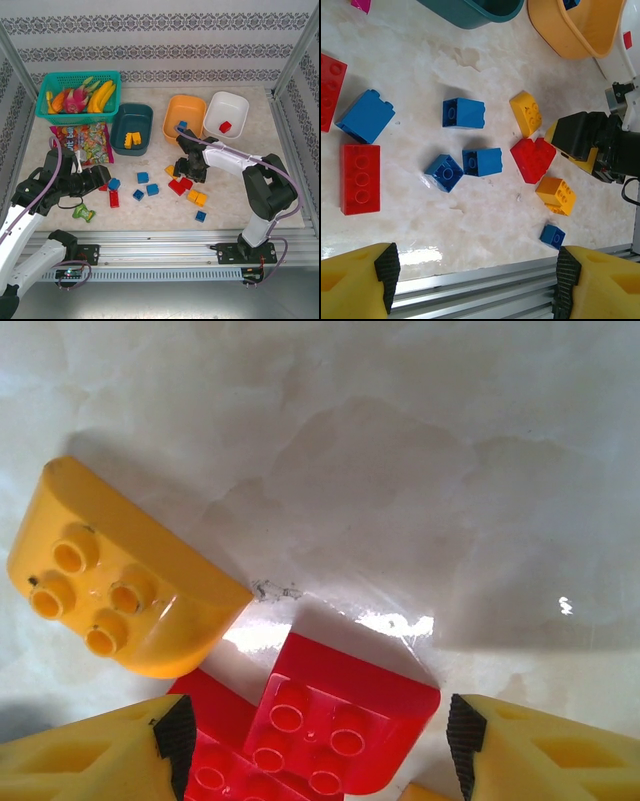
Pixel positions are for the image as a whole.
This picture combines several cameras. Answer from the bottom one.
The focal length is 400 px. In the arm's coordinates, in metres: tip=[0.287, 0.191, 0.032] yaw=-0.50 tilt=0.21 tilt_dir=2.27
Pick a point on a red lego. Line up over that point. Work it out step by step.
Red lego: at (345, 716)
Going straight down, the gripper lands at: (327, 698)
Offset right in the picture ≈ 0.005 m
Offset up in the picture ≈ -0.005 m
Picture right, in the arm's axes = (cos(yaw), sin(yaw)) = (cos(-0.50), sin(-0.50)) = (0.878, -0.479)
Picture up, in the arm's axes = (-sin(yaw), cos(yaw)) = (0.479, 0.878)
Move = offset right × picture right + offset up × picture up = 0.005 × (0.878, -0.479) + (-0.005) × (0.479, 0.878) = (0.002, -0.007) m
Target = tip + move = (0.287, 0.191) + (0.002, -0.007) = (0.289, 0.184) m
Length of the move = √(0.002² + (-0.007)²) = 0.007 m
Lined up before moving (within 0.02 m)? 0.007 < 0.02, so yes
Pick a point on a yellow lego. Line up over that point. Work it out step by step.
Yellow lego: at (120, 576)
Going straight down, the gripper lands at: (327, 698)
Offset right in the picture ≈ -0.050 m
Offset up in the picture ≈ 0.029 m
Picture right, in the arm's axes = (cos(yaw), sin(yaw)) = (cos(-0.50), sin(-0.50)) = (0.878, -0.479)
Picture up, in the arm's axes = (-sin(yaw), cos(yaw)) = (0.479, 0.878)
Move = offset right × picture right + offset up × picture up = -0.050 × (0.878, -0.479) + 0.029 × (0.479, 0.878) = (-0.030, 0.049) m
Target = tip + move = (0.287, 0.191) + (-0.030, 0.049) = (0.257, 0.240) m
Length of the move = √((-0.030)² + 0.049²) = 0.057 m
Lined up before moving (within 0.02 m)? 0.057 ≥ 0.02, so no
